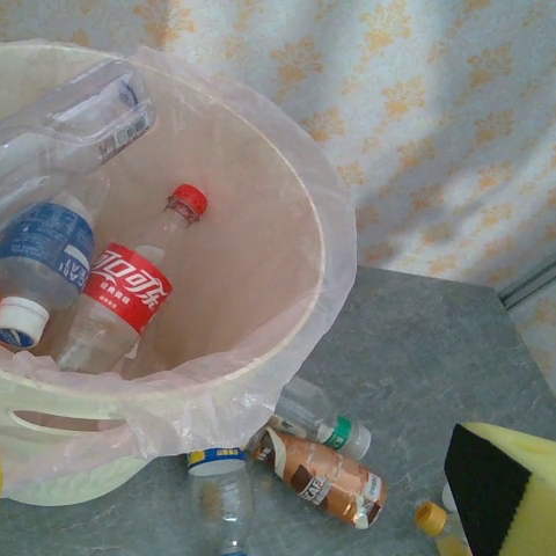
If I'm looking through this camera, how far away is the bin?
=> roughly 33.9 centimetres
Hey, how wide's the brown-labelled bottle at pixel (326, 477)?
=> roughly 5.7 centimetres
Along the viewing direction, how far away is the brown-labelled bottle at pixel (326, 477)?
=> roughly 45.9 centimetres
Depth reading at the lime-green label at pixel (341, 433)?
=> roughly 50.6 centimetres
